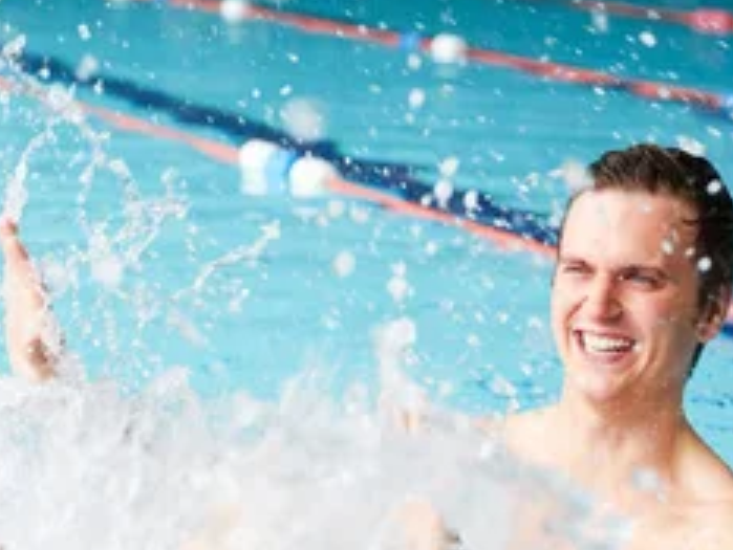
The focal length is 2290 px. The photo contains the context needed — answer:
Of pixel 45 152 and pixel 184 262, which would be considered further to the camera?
pixel 45 152

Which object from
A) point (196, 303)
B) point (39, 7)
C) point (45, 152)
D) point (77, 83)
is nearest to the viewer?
point (196, 303)

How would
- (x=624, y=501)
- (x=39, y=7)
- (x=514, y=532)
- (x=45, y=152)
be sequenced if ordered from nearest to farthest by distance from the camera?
(x=514, y=532)
(x=624, y=501)
(x=45, y=152)
(x=39, y=7)

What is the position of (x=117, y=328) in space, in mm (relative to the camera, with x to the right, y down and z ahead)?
(-483, 104, 4432)

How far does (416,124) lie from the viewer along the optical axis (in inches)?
285

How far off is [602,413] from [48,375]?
671mm

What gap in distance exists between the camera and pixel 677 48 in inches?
371

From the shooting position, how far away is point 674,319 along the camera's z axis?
241 centimetres

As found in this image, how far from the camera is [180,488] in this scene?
7.44ft

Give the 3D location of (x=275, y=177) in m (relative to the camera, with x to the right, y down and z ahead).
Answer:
(-0.24, -0.26, 6.07)

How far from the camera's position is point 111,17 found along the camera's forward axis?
9.78 m

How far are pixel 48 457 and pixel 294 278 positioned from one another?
2.39 metres

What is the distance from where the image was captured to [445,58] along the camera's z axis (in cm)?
876

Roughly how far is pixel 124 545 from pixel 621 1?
30.0 ft

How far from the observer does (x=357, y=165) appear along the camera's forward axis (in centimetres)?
642

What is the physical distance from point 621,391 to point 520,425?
25 cm

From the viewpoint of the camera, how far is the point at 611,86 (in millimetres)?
8107

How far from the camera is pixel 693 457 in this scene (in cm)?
249

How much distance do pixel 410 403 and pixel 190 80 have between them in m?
5.66

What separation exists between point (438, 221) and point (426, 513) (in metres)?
3.74

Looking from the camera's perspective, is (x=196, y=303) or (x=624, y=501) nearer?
(x=624, y=501)

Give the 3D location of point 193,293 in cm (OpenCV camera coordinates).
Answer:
(-36, 4, 476)
